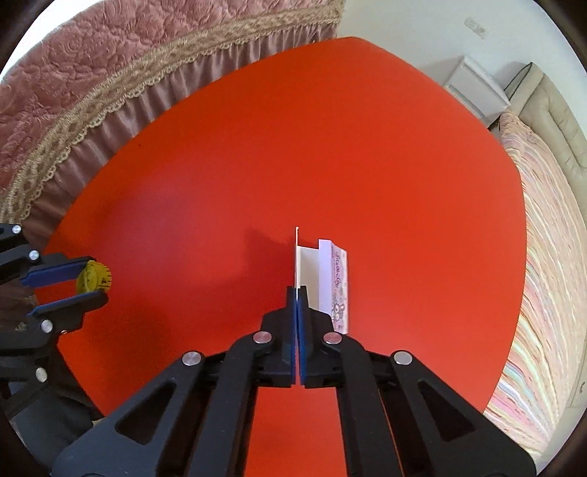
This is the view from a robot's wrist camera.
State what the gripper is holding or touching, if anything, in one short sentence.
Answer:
It appears to be holding or touching a small white and pale purple item.
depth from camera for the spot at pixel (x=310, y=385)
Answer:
Approximately 6.6 centimetres.
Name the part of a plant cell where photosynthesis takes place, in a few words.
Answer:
The chloroplast
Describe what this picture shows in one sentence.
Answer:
A black robotic gripper is positioned over a red-orange tabletop with a small white and pale purple item near its tip, with patterned fabric visible around the table.
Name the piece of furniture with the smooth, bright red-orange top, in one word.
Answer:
Table
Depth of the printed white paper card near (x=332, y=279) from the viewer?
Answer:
Approximately 15.4 centimetres.
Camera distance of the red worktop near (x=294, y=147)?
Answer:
Approximately 20.8 centimetres.
